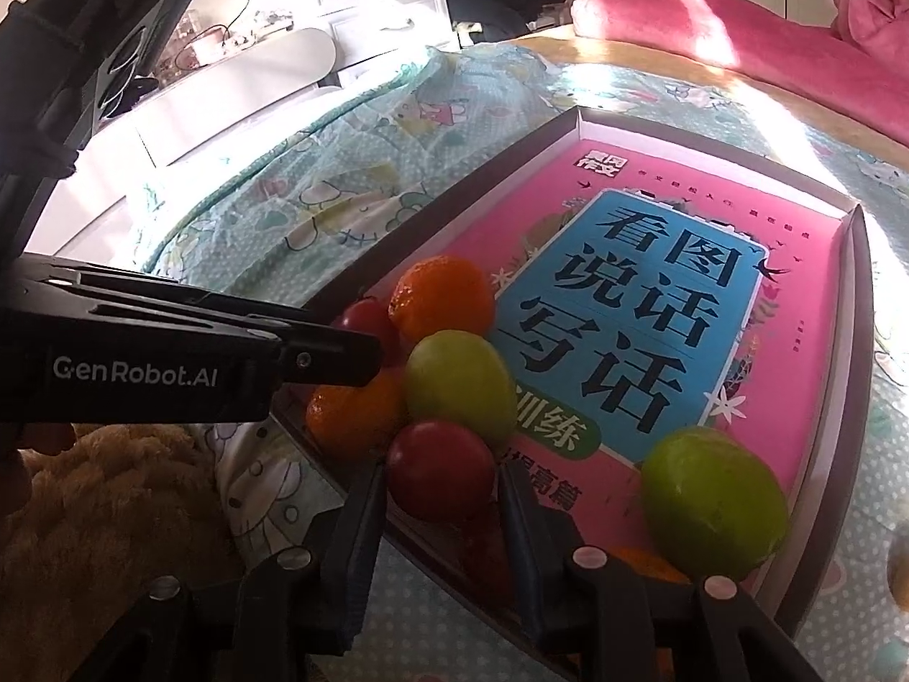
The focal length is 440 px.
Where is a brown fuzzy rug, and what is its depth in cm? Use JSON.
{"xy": [120, 511], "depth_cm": 14.6}
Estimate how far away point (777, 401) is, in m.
0.149
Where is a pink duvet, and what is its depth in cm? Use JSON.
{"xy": [707, 24], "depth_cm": 47.1}
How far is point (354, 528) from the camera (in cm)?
8.9
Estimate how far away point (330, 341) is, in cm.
13.2
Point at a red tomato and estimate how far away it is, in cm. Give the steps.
Location: (440, 468)
Opposite edges: (435, 522), (445, 421)
Size in the image = sqrt((445 - 435)^2 + (522 - 421)^2) = 101 px
True size: about 2.8 cm
Depth = focal length * true size / size in the image = 440 * 2.8 / 101 = 12.2 cm
